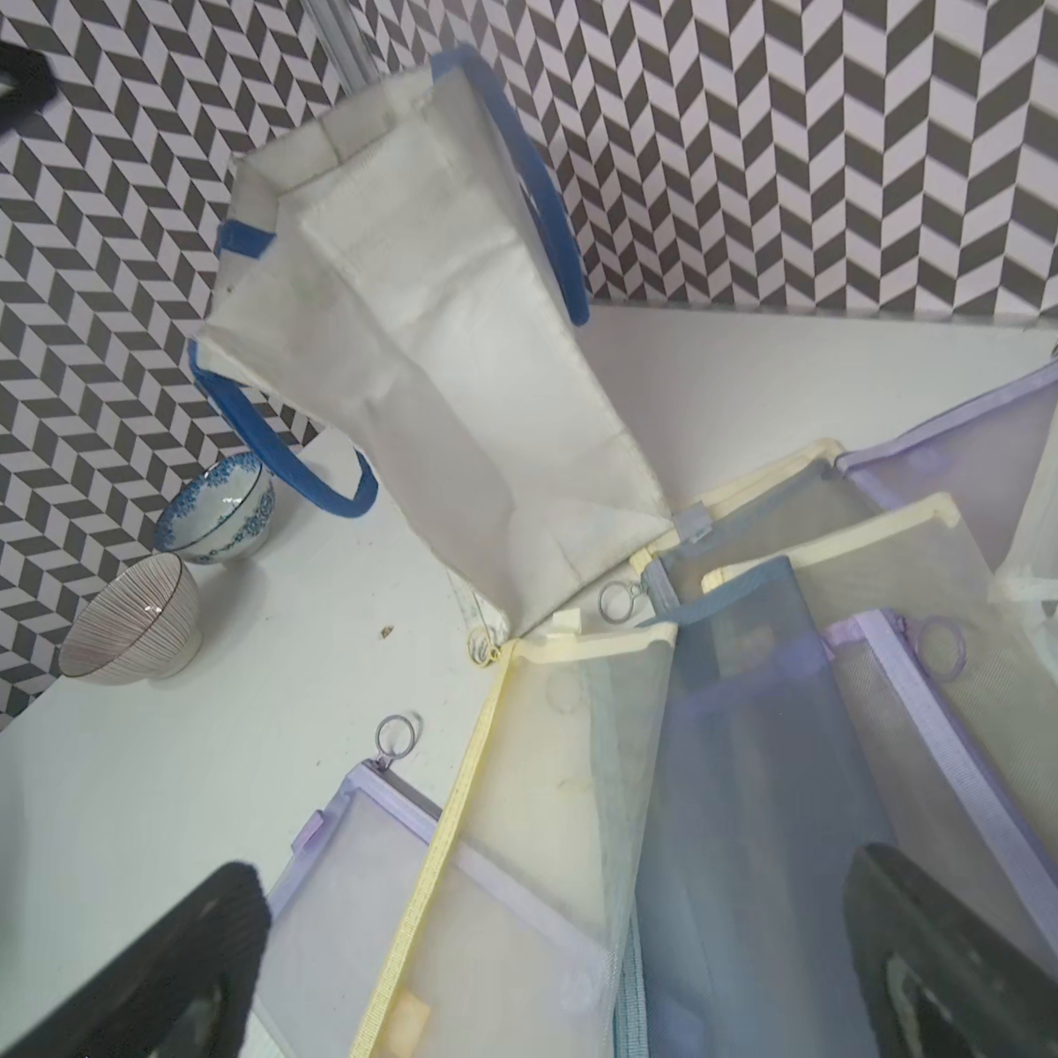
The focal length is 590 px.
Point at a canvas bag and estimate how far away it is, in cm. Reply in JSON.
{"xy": [400, 288], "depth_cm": 26.1}
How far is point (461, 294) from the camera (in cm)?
26.7
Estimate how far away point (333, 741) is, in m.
0.378
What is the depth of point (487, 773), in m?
0.319
